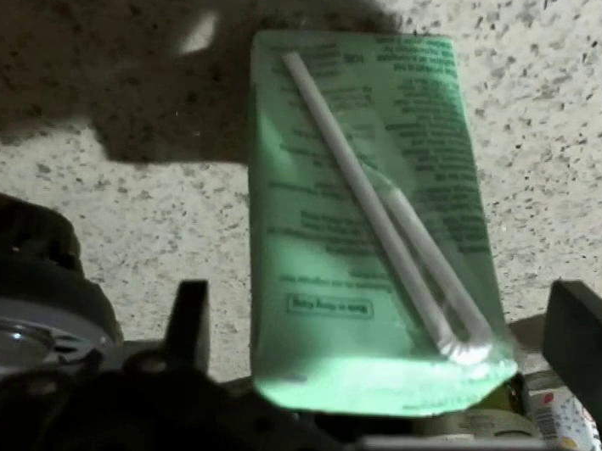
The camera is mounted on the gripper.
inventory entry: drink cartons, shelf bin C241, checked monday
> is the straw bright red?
no, it's white
> please estimate depth for the green box at pixel 295,207
16 cm
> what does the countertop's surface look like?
pale with dark speckles
> Farther one, the point at 126,442 or the point at 582,225?
The point at 582,225
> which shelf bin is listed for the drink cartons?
C241
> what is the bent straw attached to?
the green carton
> Judge whether the point at 461,103 lies more than 10 cm away from the camera. (Y/N)
Y
